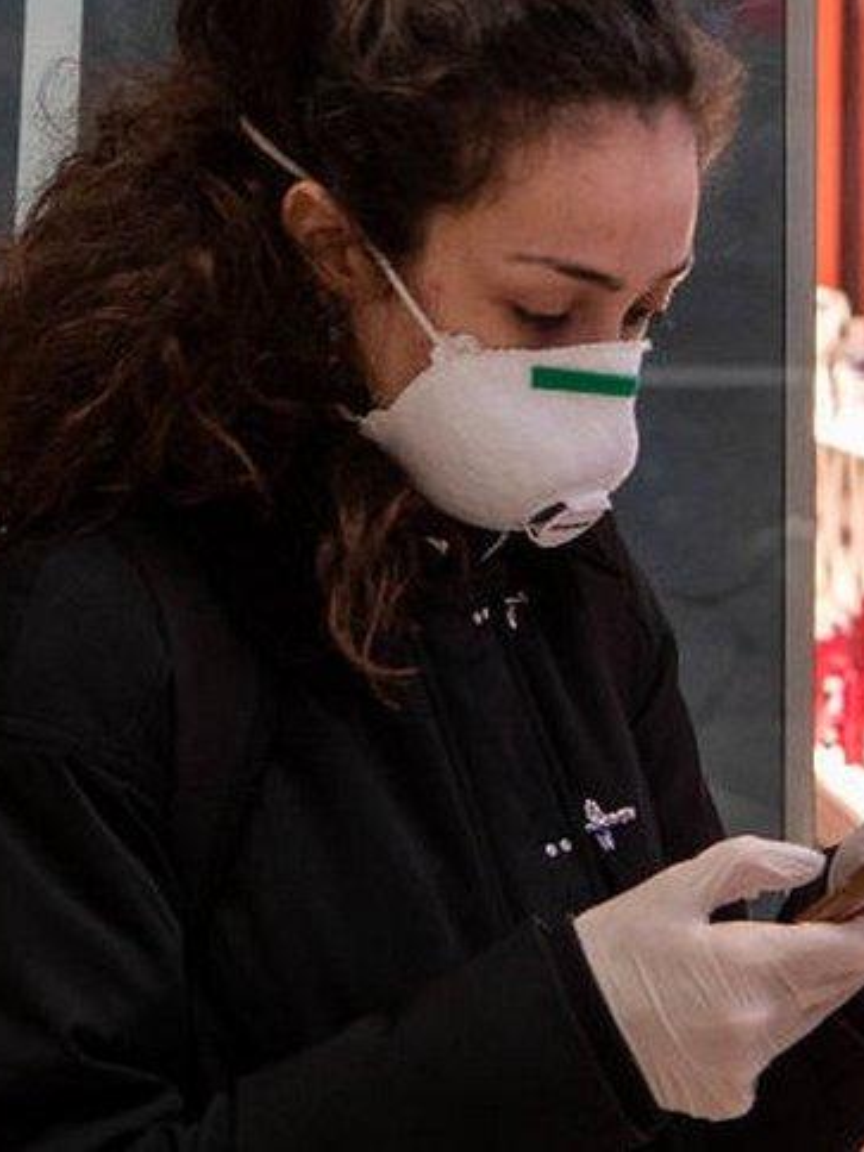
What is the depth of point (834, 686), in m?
5.402
